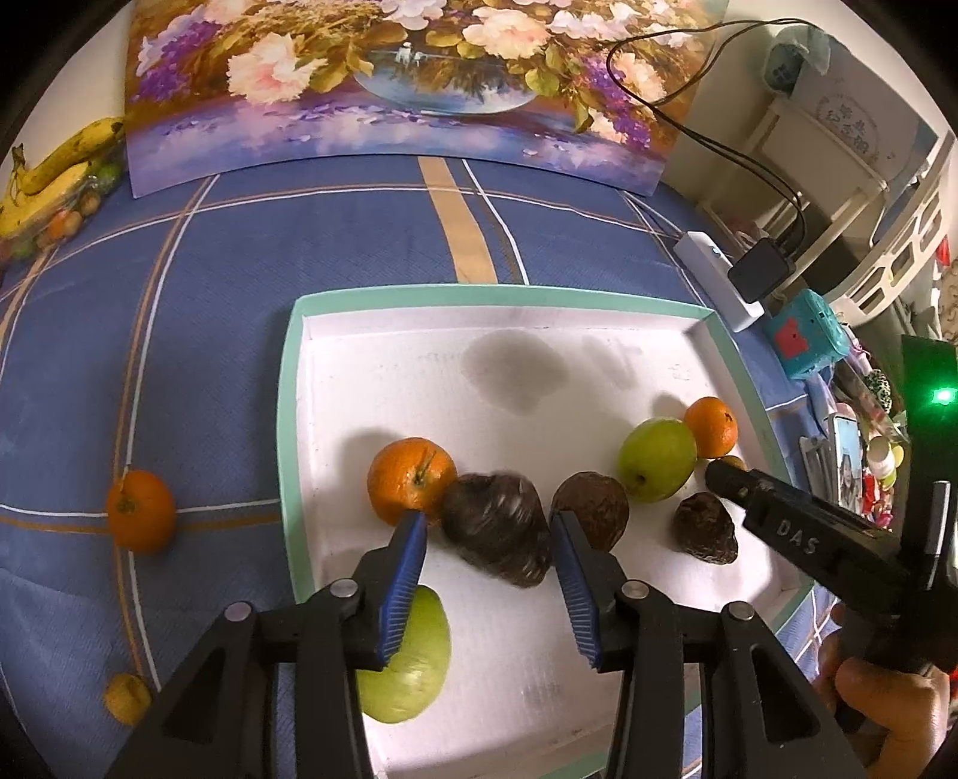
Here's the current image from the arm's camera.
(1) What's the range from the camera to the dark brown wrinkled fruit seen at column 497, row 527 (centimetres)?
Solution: 11.8 centimetres
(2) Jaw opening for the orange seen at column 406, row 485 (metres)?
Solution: 0.029 metres
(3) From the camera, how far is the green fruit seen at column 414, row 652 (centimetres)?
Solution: 9.9 centimetres
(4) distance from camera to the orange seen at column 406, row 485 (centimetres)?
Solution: 12.7 centimetres
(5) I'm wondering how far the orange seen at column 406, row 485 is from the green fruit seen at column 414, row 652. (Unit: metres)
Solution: 0.058 metres
